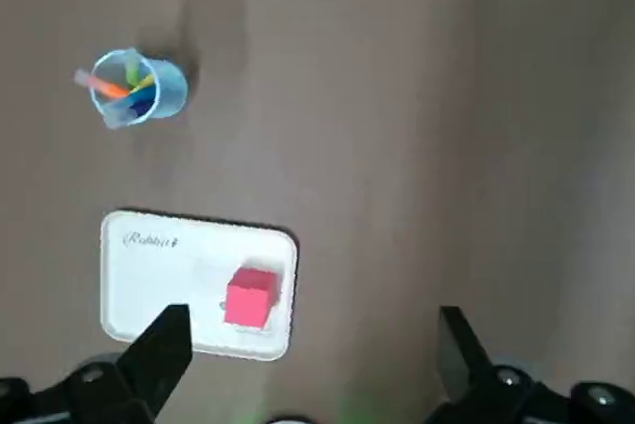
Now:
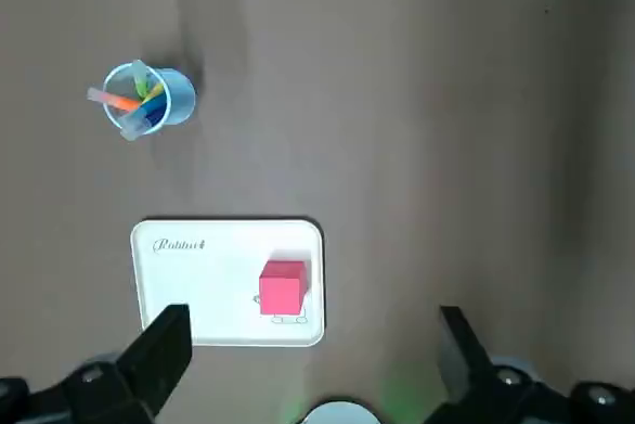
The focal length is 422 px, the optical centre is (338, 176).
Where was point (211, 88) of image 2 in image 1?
[205, 84]
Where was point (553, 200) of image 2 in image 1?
[533, 241]
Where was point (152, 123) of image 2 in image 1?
[137, 113]
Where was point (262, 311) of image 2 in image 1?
[226, 319]
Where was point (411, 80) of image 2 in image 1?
[406, 104]
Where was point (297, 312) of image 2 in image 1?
[262, 325]
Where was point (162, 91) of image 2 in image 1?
[152, 83]
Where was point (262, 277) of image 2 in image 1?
[231, 284]
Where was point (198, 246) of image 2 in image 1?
[170, 244]
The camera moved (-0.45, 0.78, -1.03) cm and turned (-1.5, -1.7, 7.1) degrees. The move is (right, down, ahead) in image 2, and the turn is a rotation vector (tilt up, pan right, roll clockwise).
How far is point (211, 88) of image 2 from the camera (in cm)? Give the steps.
In image 1: (205, 84)
Lens distortion: small
With the camera's turn undone = (205, 84) rotated by (1.5, 1.7, -7.1) degrees = (207, 90)
Shift in x = 207 − 211 = -4 px, too small to triangulate
Estimated depth ≈ 62.2 cm
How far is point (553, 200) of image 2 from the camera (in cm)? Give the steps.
In image 1: (533, 241)
Lens distortion: small
With the camera's turn undone = (533, 241) rotated by (1.5, 1.7, -7.1) degrees = (554, 205)
Shift in y = 205 − 200 = 5 px, too small to triangulate
Estimated depth ≈ 63.8 cm
